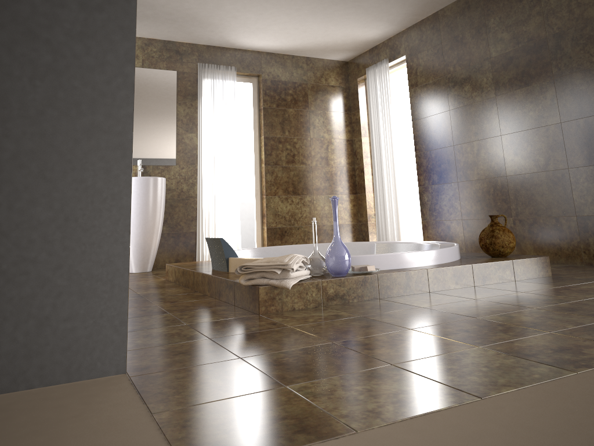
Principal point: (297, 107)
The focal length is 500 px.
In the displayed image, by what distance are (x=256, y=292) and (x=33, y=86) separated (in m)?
1.38

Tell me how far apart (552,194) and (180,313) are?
118 inches

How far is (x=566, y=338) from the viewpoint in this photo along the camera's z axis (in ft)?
5.33

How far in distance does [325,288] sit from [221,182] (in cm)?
332

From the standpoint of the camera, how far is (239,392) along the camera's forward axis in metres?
1.25

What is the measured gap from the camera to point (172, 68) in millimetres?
5702

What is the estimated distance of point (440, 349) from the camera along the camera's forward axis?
1.56m

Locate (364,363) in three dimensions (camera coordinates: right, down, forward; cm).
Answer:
(20, 74, 145)

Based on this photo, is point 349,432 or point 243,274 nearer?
point 349,432

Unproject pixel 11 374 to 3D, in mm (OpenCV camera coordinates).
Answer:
(-767, 717, 1346)

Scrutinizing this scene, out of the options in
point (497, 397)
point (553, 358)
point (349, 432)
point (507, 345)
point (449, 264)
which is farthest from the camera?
point (449, 264)

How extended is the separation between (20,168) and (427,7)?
4.46 meters

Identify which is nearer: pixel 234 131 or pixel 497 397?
pixel 497 397

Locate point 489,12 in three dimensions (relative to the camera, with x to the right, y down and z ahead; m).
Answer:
(1.78, -0.88, 4.63)

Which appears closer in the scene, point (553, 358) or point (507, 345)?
point (553, 358)

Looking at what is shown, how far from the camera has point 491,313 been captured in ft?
6.83

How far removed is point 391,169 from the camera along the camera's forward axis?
574cm

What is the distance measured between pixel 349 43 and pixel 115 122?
4743 mm

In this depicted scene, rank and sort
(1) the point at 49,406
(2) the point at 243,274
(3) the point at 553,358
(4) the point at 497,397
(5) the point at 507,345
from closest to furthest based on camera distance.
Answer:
(4) the point at 497,397
(1) the point at 49,406
(3) the point at 553,358
(5) the point at 507,345
(2) the point at 243,274

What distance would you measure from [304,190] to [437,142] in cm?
178

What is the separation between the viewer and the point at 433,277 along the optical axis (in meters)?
2.77

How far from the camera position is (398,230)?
18.2 feet

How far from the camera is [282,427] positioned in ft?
3.37
